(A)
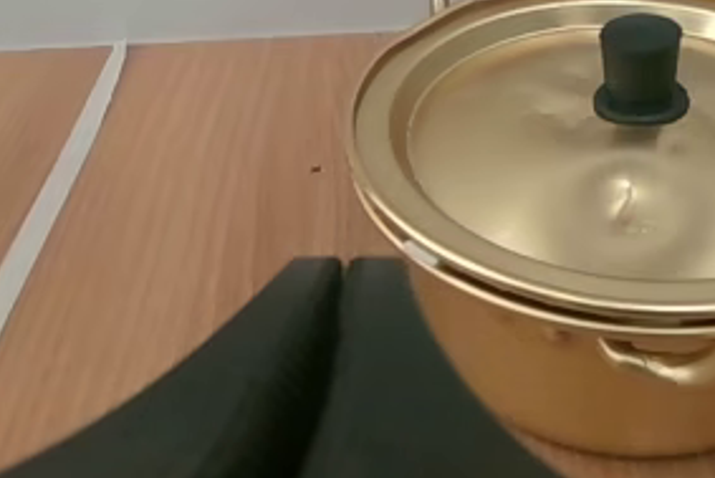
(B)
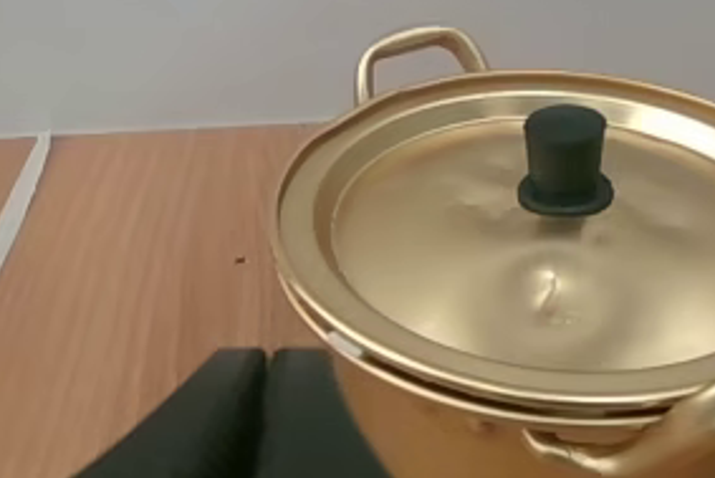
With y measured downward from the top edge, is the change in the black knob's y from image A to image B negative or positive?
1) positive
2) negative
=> 1)
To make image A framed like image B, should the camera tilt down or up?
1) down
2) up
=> 2)
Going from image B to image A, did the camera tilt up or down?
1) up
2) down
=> 2)
